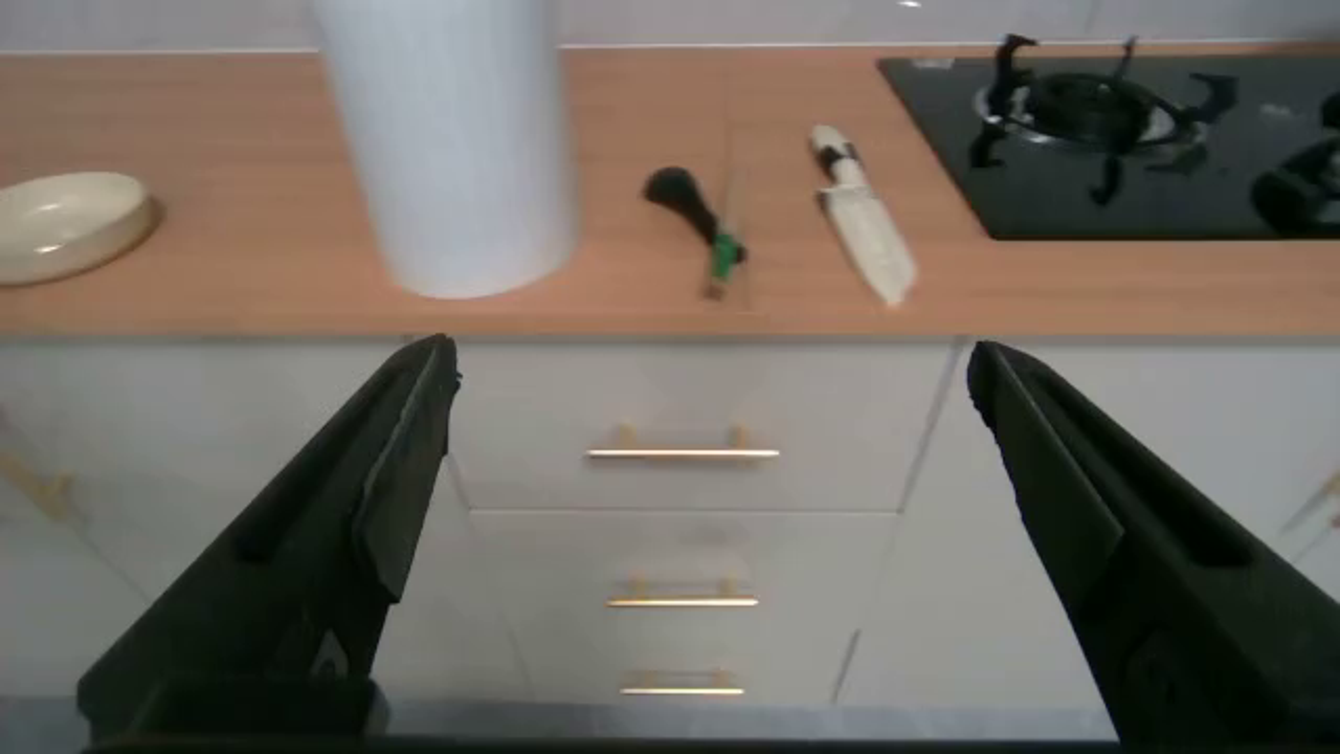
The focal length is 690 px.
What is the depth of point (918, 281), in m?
0.471
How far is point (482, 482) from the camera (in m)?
0.586
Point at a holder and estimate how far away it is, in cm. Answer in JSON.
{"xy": [449, 143], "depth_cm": 38.7}
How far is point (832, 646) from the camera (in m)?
0.778
